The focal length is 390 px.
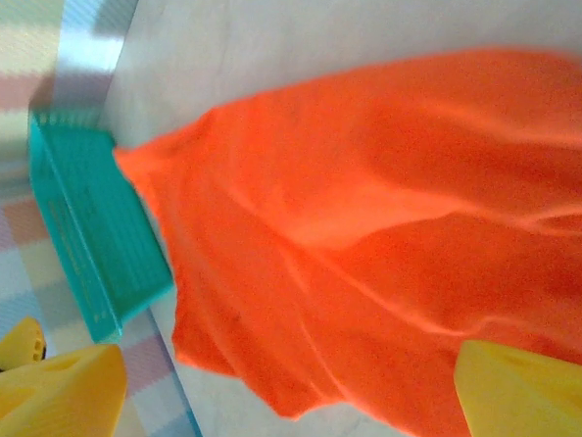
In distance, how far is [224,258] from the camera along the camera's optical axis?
1.369 feet

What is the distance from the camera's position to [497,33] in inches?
7.38

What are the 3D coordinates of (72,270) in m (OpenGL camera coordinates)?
(-0.408, -0.098, -0.704)

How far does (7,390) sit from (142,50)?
47.3cm

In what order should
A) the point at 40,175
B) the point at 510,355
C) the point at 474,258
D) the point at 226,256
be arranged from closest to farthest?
the point at 510,355 → the point at 474,258 → the point at 226,256 → the point at 40,175

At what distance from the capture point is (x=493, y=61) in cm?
17.4

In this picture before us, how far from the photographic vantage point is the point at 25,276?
2.317ft

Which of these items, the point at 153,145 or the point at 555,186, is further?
the point at 153,145

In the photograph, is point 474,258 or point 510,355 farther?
point 474,258

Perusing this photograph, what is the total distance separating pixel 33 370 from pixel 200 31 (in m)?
0.359

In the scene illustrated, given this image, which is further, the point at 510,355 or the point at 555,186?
the point at 555,186

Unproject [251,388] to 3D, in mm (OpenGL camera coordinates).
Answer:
(-42, -178, -401)

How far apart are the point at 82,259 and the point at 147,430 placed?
1.175 ft

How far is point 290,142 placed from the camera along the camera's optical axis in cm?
25.4

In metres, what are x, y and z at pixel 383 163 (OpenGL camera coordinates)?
(0.046, 0.027, -0.190)

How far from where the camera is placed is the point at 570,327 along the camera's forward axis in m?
0.169

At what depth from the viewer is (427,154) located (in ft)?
0.604

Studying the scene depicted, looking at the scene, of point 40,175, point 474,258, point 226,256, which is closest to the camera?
point 474,258

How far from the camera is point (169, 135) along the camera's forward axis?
1.290 feet

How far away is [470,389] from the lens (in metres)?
0.088

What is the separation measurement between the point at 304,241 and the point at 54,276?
2.166 feet

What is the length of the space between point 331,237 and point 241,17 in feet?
0.661

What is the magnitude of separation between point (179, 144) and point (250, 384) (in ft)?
0.857
